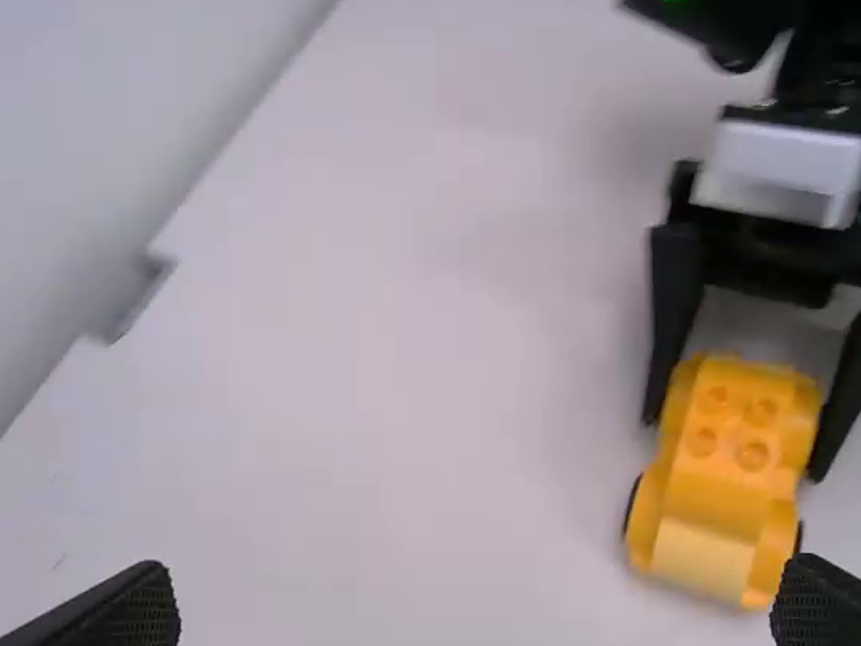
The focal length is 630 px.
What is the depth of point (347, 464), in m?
0.30
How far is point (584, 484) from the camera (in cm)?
27.0
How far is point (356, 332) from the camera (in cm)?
33.3
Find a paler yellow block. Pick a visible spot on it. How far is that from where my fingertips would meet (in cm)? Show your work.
Where the fingertips would meet: pixel (477, 593), depth ≈ 9.5 cm
Paler yellow block: pixel (714, 528), depth ≈ 22.0 cm
Forward = object depth − fingertip depth = 22.0 − 9.5 = 12.5 cm
Right of the fingertips ≈ 8.4 cm
Down from the fingertips ≈ 2.2 cm
Distance = √(forward² + right² + down²) = √(12.5² + 8.4² + 2.2²) = 15.2 cm
